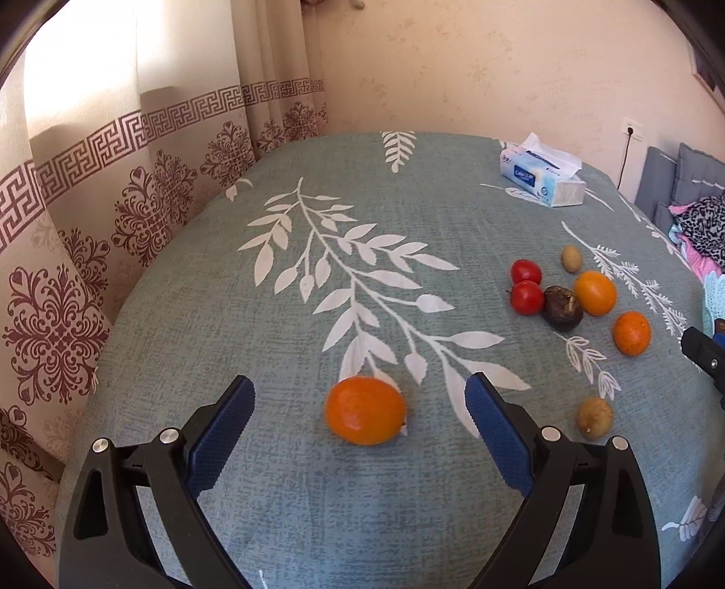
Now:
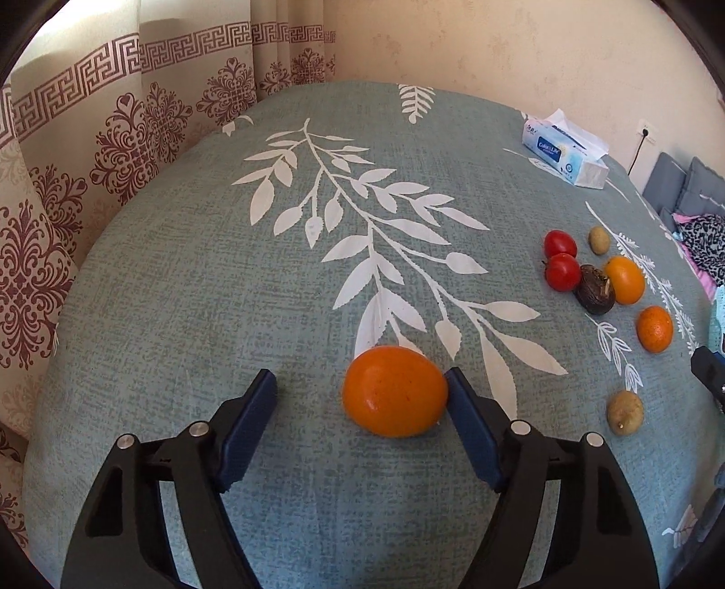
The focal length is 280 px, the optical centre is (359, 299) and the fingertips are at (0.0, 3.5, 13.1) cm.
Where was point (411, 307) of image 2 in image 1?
[384, 345]
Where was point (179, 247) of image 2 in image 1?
[199, 306]
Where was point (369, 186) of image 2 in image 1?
[352, 243]
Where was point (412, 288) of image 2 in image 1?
[386, 330]
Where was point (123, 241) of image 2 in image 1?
[150, 301]
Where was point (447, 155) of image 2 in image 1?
[423, 203]
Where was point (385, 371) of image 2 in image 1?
[353, 394]
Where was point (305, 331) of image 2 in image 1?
[301, 369]
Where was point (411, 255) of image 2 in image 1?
[386, 301]
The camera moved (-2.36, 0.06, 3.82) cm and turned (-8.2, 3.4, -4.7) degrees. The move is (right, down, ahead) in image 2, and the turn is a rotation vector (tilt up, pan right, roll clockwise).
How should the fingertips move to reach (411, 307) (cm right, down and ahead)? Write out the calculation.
Same point in image 1: (384, 345)
Lens distortion: small
Corrected for the turn = (384, 345) rotated by (8.2, -3.4, 4.7) degrees = (365, 306)
Parallax in x = 365 − 411 = -46 px
Pixels from centre = 365 − 359 = 6 px
Depth = (focal length × move right − pixels from centre × move ahead) ÷ parallax = (280 × (-2.36) − 6 × 3.82) ÷ (-46) = (-660.8 − 22.92) ÷ (-46) = -683.72 ÷ (-46) = 14.9 cm
Right of the camera = (x − centre x) × depth ÷ focal length = (411 − 359) × 14.9 ÷ 280 = 2.8 cm
Down from the camera = (y − centre y) × depth ÷ focal length = (307 − 299) × 14.9 ÷ 280 = 0.4 cm
Offset = (right, down, depth) − fingertips = (2.8, 0.4, 14.9) − (0.0, 3.5, 13.1) = (2.8, -3.1, 1.8) cm
Between the fingers? no
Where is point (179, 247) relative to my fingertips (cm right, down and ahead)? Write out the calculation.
Same point in image 1: (199, 306)
Lens distortion: too large to triangulate
Depth by eye ≈ 15.7 cm
Right of the camera ≈ -12.0 cm
Down from the camera ≈ -3.5 cm
Offset = (right, down, depth) − fingertips = (-12.0, -3.5, 15.7) − (0.0, 3.5, 13.1) = (-12.0, -7.0, 2.6) cm
Between the fingers? no
